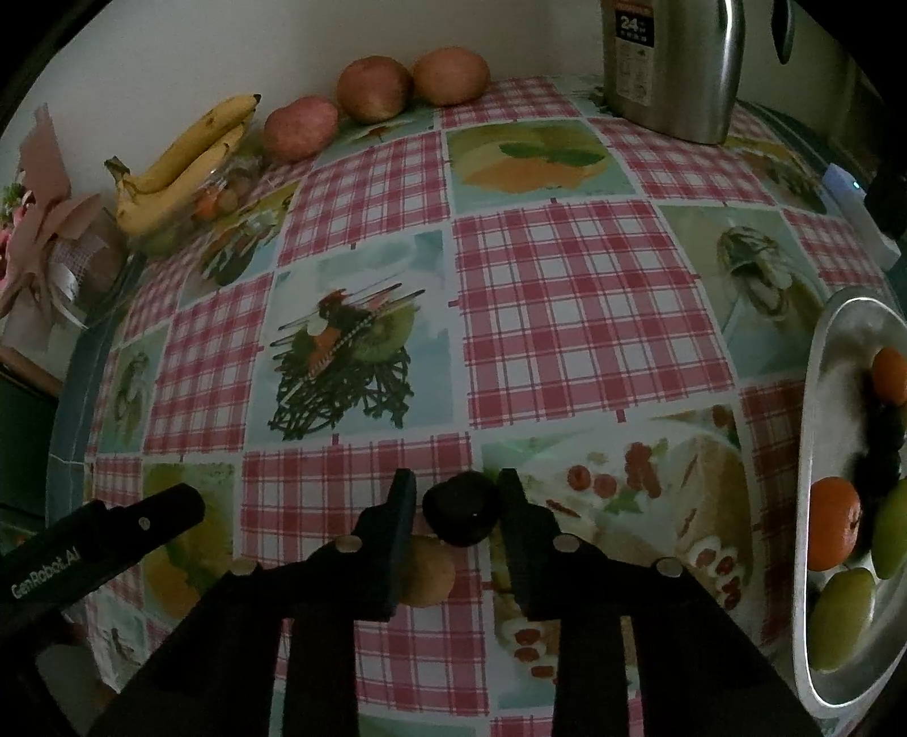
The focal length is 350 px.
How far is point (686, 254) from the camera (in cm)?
14.9
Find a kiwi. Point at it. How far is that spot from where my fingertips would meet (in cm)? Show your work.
Where the fingertips would meet: at (454, 485), depth ~ 12.9 cm
Kiwi: at (389, 334), depth ~ 16.9 cm
Forward = object depth - fingertip depth = 16.9 - 12.9 = 4.0 cm
Right of the fingertips ~ -3.2 cm
Down from the fingertips ~ -6.4 cm
Straight-line distance = sqrt(forward**2 + right**2 + down**2) = sqrt(4.0**2 + (-3.2)**2 + (-6.4)**2) = 8.2 cm
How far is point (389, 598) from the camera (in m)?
0.062
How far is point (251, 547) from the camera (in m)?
0.144
